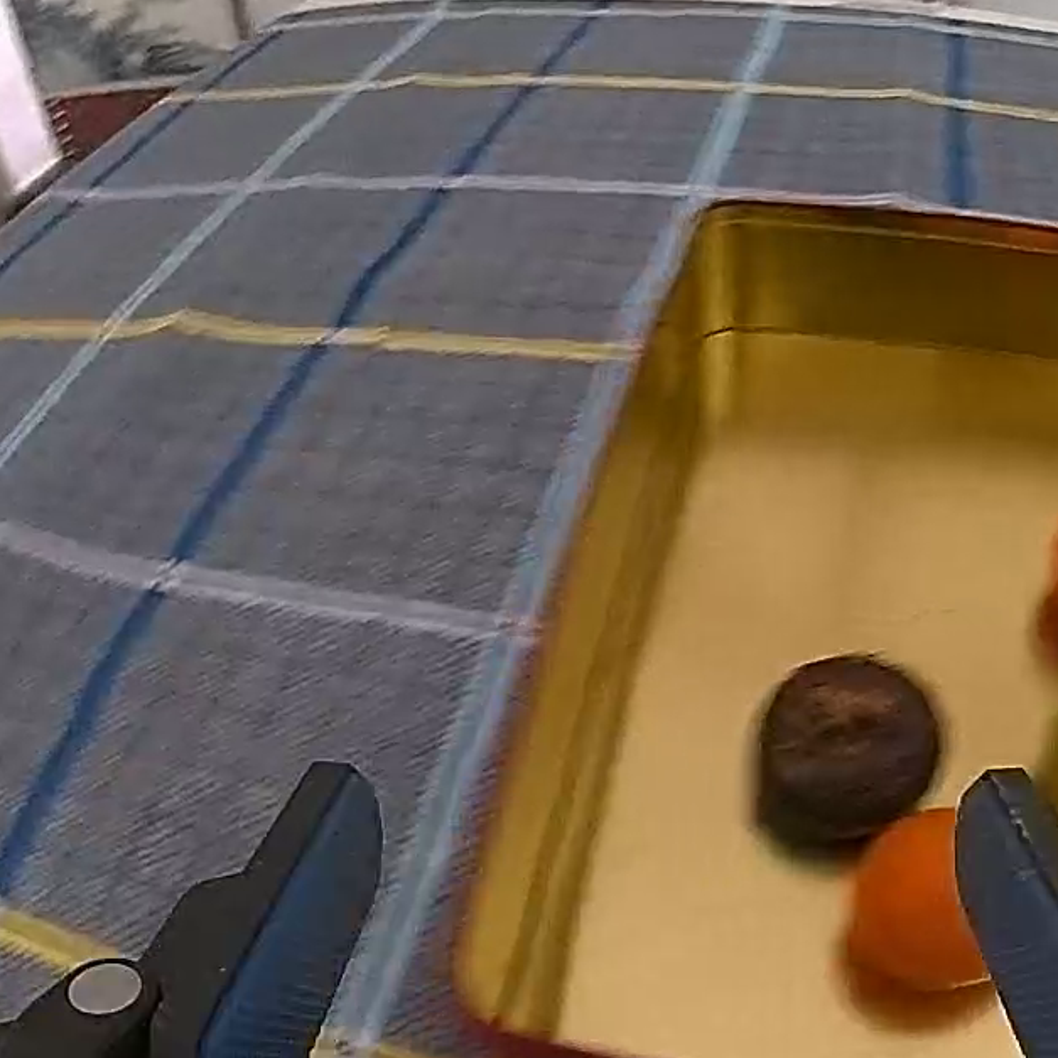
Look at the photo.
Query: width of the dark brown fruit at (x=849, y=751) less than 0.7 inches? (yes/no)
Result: No
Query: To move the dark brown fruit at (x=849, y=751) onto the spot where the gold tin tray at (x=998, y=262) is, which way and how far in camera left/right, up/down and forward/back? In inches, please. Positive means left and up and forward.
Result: (-2.5, 4.7, 3.7)
